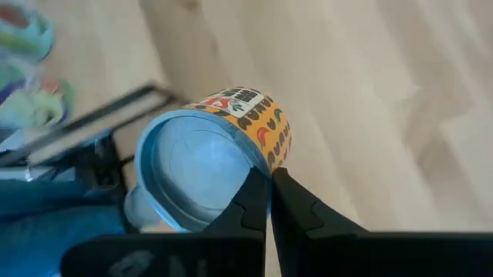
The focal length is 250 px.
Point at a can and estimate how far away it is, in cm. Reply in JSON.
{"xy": [212, 138], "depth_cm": 11.1}
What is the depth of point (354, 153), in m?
0.340
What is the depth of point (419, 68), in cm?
32.9
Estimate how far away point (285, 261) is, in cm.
8.2
